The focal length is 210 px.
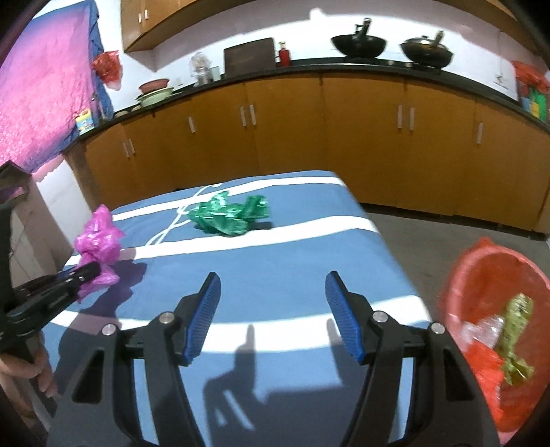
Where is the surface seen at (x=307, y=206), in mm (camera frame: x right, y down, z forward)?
(49, -26, 304)

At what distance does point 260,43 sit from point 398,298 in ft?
5.509

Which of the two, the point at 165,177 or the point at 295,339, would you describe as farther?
the point at 165,177

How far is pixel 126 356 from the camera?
0.052 meters

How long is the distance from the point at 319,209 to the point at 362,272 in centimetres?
12.2

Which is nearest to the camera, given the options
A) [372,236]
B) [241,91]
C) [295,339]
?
[295,339]

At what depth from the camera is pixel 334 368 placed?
129 mm

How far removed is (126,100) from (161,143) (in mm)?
762

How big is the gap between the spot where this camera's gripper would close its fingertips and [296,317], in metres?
0.065

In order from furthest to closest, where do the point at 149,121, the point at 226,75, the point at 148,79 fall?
the point at 148,79 > the point at 226,75 > the point at 149,121

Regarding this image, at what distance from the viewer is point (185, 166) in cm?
134.9

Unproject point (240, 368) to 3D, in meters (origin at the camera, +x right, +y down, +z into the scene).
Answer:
(-0.027, 0.115, 0.138)

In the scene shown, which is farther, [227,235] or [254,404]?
[227,235]

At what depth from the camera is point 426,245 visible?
2.721 ft

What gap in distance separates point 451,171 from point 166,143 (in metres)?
1.755

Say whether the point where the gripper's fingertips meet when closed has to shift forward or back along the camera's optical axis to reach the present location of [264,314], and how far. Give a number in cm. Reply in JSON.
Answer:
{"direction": "forward", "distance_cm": 4.9}

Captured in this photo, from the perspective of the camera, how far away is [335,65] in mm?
680

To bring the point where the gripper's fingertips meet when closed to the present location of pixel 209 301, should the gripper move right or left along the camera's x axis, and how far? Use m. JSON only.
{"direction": "left", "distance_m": 0.031}

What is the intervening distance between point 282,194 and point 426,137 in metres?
0.843

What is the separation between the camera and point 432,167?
2.538 ft

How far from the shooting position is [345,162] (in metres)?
0.956

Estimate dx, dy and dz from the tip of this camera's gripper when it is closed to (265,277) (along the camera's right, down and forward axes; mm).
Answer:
(-10, 19, 85)

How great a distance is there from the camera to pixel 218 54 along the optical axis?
125.8cm

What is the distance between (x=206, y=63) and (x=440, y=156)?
162.2 cm

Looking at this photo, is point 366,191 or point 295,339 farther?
point 366,191

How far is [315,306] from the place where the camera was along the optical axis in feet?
0.582

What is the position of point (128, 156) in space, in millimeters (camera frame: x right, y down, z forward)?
(-940, -440, 1076)
